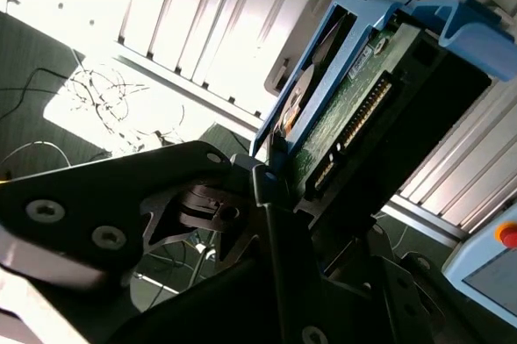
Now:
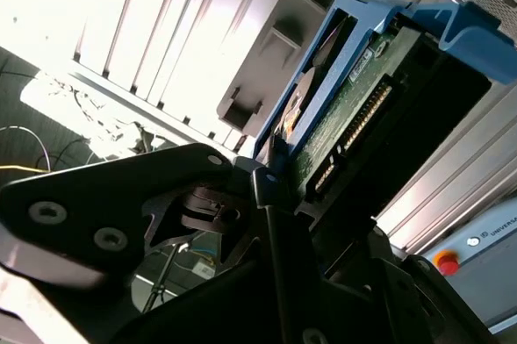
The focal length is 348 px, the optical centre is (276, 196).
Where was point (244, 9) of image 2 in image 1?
out of view
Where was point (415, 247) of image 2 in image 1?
[472, 221]
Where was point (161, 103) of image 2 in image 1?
[205, 83]
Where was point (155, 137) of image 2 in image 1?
hidden
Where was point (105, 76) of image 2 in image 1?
[150, 58]
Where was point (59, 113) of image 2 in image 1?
[81, 127]
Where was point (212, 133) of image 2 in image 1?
[258, 112]
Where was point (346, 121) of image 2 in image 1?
moved
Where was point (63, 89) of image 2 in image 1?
[85, 103]
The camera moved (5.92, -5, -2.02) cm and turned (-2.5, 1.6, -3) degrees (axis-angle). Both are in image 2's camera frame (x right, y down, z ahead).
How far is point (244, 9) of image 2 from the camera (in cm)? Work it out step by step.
Match in image 1: out of view, so can't triangulate
Depth ≈ 40.1 cm
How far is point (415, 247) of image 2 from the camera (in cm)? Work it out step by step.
Match in image 1: (472, 221)
Lens distortion: small
With the camera's turn undone = (472, 221) rotated by (2.5, -1.6, 3) degrees = (458, 215)
Disparity in x = 458 − 415 = 43 px
Pixels from centre = 458 − 276 = 182 px
Depth = (focal length × move right − pixels from centre × move ahead) / disparity = (348 × 5.92 − 182 × (-2.02)) / 43 = (2060.16 − (-367.64)) / 43 = 2427.8 / 43 = 56.5 cm
